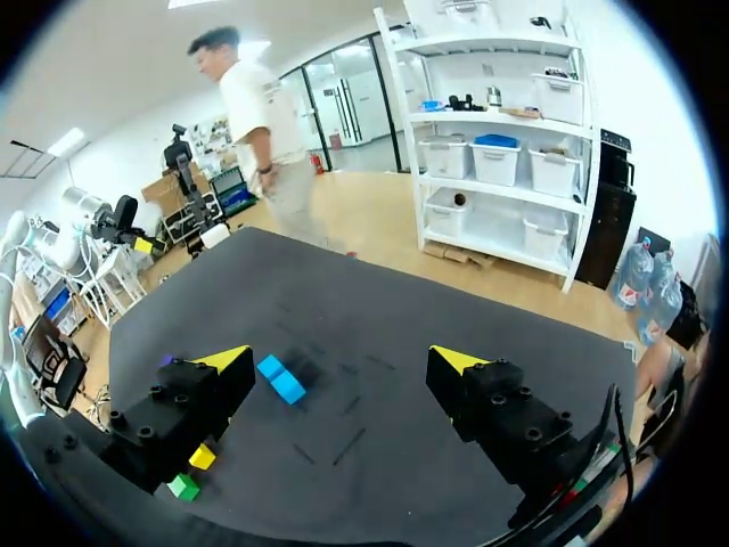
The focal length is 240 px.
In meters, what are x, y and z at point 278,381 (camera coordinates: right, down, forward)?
(-0.094, 0.153, 0.283)

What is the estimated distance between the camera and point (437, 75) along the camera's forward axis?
123.9 cm

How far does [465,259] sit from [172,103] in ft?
15.093

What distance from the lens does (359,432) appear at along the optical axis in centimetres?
23.4

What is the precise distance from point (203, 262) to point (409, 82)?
1814 millimetres

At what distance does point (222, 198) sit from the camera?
3406 millimetres

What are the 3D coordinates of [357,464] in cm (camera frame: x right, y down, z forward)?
(0.9, 22.1, 20.1)

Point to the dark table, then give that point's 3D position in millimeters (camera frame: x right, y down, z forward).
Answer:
[376,296], at (47, 54, 418)

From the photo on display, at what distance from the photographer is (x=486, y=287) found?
1.233m

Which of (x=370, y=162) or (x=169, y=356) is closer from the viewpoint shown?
(x=169, y=356)

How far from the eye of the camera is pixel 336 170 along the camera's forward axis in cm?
404.5

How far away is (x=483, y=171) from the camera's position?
1.099 m

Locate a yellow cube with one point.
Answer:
(202, 457)

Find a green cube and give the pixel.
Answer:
(183, 487)

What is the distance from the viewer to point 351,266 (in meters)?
0.507

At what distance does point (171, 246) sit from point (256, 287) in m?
3.894

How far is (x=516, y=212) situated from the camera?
54.62 inches

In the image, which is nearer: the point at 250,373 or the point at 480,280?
the point at 250,373

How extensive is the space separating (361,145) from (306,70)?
5.661 ft
